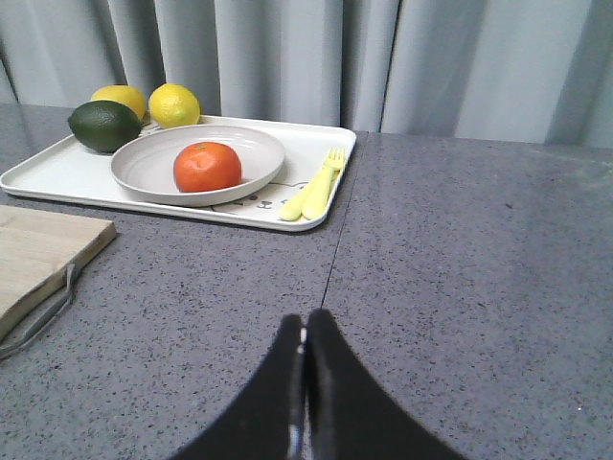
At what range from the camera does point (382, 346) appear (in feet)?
1.098

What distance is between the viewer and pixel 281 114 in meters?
0.741

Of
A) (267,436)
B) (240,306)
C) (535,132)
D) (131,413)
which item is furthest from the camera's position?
(535,132)

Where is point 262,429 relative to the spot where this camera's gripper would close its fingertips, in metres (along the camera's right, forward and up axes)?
(-0.009, -0.049, 0.002)

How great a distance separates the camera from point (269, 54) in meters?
0.705

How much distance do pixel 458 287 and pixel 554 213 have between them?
7.12 inches

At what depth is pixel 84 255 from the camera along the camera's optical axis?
1.351ft

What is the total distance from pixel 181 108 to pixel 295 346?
0.600m

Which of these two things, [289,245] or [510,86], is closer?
[289,245]

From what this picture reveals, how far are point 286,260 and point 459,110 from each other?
400mm

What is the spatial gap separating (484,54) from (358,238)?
1.152ft

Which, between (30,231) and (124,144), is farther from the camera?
(124,144)

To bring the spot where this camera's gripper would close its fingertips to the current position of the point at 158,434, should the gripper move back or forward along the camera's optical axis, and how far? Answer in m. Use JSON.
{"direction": "forward", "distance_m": 0.161}

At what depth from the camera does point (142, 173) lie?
1.869ft

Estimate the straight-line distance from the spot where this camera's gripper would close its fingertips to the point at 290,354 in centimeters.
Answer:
2.7

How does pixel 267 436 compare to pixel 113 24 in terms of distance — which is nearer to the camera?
pixel 267 436

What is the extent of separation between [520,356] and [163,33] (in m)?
0.640

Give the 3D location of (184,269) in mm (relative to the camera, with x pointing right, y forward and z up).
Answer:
(-103, 410, -44)

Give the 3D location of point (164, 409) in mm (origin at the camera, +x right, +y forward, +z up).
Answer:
(-85, 292, -117)

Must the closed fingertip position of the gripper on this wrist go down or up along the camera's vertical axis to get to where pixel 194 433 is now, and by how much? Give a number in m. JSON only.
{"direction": "down", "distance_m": 0.093}

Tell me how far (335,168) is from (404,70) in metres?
0.196

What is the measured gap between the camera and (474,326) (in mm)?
353

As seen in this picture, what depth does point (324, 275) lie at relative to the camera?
1.322 feet

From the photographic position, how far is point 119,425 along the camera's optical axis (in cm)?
28.2

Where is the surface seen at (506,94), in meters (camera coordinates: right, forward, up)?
(0.277, 0.649, 0.170)

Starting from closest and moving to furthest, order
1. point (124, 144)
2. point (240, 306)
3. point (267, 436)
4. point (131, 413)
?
point (267, 436) → point (131, 413) → point (240, 306) → point (124, 144)

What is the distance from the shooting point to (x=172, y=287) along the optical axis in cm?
38.9
